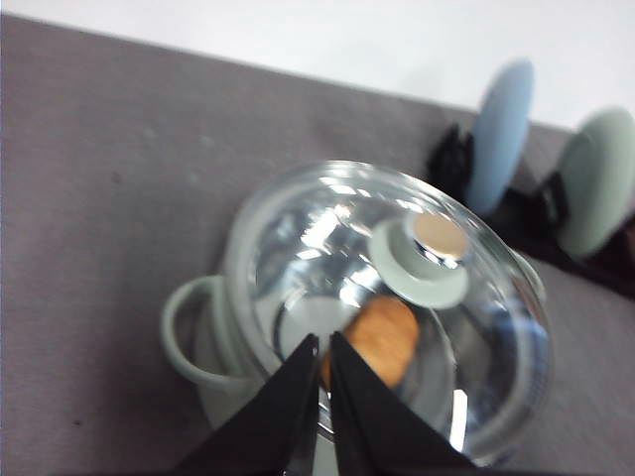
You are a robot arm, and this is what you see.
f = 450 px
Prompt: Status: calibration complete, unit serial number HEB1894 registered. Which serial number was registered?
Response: HEB1894

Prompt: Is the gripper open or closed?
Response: The gripper appears nearly closed, with only a narrow gap between its fingertips.

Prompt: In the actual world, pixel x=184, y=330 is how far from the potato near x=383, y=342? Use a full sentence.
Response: The distance from pixel x=184, y=330 to the potato near x=383, y=342 is 180 millimetres.

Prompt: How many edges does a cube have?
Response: Twelve edges

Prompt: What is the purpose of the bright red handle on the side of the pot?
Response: The handle on the side of the pot is not bright red; it is pale green.

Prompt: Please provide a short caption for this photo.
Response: Gripper above a pot on a dark table

